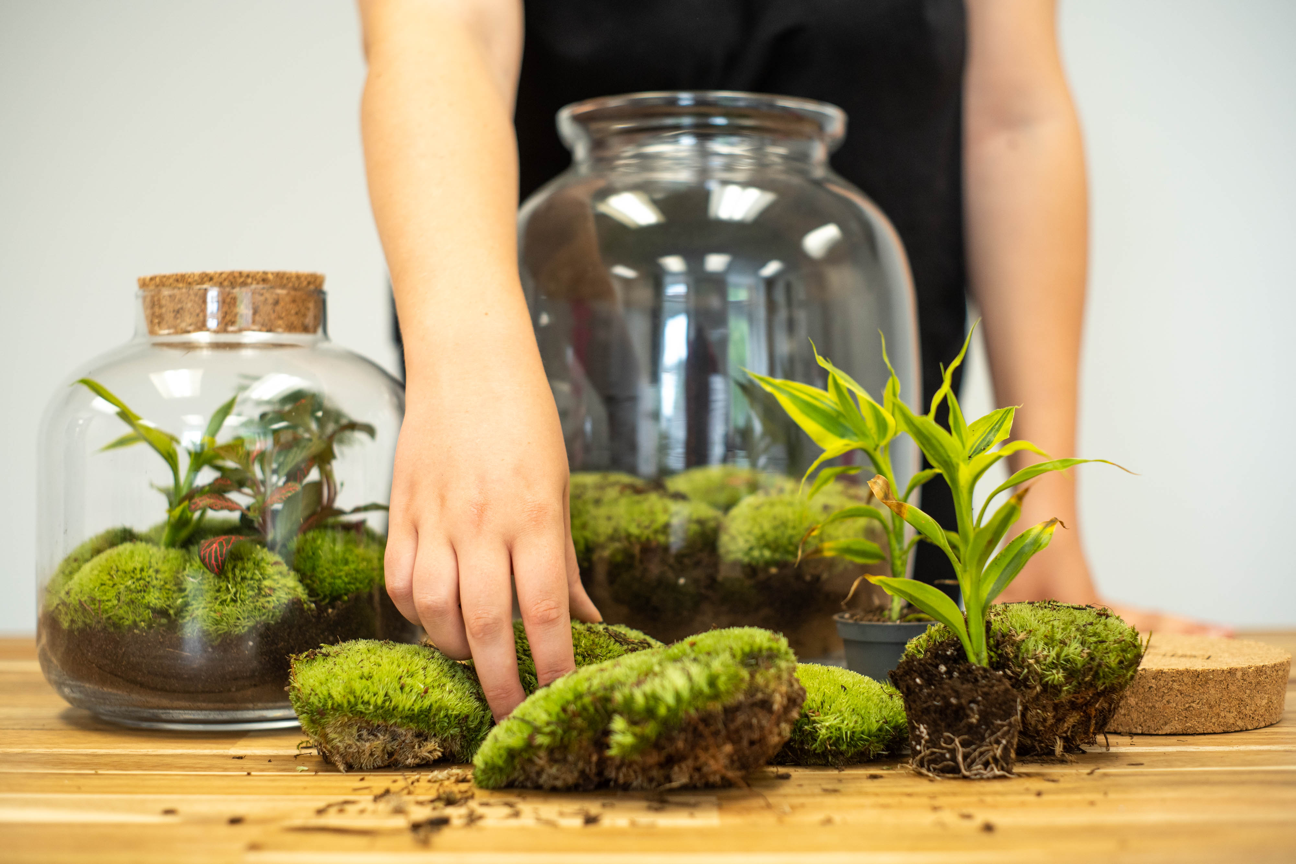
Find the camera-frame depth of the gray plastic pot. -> 66.9 cm
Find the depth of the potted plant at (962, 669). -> 57.0 cm
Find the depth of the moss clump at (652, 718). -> 52.2 cm
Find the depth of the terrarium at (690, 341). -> 79.8 cm
